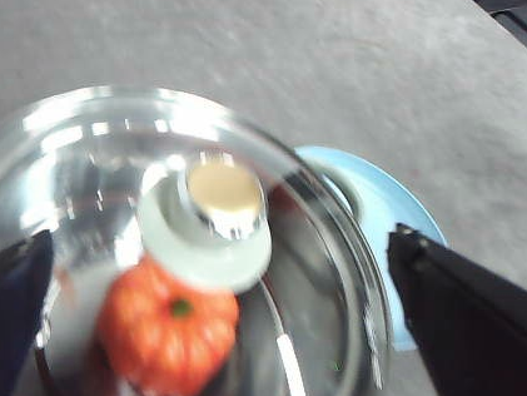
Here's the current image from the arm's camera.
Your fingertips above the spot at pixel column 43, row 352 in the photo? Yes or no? yes
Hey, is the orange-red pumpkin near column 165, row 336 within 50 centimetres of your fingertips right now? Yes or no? yes
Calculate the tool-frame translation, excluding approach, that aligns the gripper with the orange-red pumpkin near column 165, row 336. left: 3.1 centimetres / down: 13.8 centimetres
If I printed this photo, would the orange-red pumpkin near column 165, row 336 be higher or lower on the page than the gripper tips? lower
